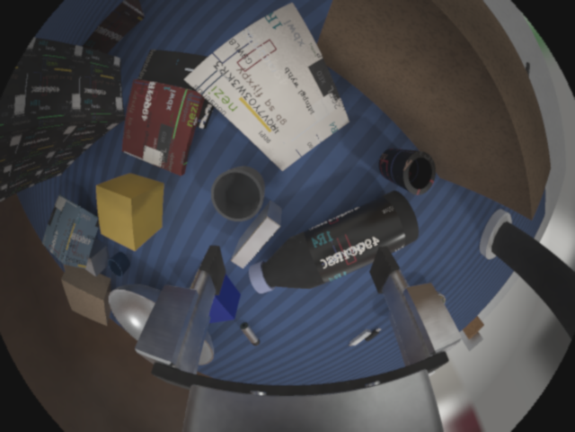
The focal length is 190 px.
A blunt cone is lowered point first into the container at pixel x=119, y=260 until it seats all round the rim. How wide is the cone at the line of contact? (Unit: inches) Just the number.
1.1

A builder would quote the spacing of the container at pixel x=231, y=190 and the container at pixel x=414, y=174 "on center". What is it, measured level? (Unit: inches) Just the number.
5.8

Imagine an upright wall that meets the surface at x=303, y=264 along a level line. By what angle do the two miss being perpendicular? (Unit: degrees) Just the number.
31

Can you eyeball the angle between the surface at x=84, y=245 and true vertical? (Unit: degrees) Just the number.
0

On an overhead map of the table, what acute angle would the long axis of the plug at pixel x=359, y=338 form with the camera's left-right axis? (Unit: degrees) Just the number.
60

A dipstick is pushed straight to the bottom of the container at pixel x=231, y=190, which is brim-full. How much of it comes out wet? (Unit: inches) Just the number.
1.1

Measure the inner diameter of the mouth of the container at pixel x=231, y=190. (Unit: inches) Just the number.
1.5

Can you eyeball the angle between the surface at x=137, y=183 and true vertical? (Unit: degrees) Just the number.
0

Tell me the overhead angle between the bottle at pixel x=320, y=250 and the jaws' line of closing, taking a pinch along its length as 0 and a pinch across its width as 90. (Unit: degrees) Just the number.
27

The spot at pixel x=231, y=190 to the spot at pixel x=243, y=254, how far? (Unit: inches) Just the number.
2.4

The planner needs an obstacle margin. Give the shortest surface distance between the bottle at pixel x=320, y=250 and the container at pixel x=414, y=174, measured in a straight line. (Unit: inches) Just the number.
0.2

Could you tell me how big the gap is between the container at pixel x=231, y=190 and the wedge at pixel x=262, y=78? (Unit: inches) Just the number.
0.6

